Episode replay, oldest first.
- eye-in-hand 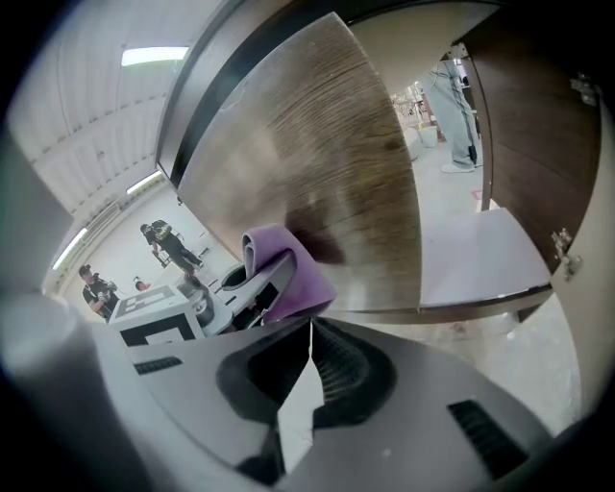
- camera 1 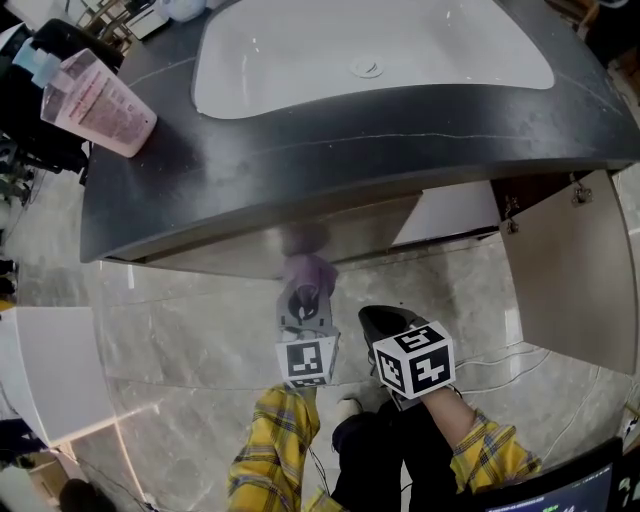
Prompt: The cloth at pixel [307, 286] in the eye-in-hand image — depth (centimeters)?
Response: 20.1

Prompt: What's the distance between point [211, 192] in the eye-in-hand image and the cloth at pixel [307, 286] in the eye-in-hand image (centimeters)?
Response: 21.5

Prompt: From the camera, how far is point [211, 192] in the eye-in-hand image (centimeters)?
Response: 20.4

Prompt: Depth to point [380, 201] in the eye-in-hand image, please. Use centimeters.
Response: 13.8

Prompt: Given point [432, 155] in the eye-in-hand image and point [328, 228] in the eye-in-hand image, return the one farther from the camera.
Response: point [432, 155] in the eye-in-hand image

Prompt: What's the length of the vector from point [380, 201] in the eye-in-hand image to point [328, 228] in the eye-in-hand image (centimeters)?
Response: 7.1

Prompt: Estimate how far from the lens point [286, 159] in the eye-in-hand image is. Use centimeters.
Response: 13.7

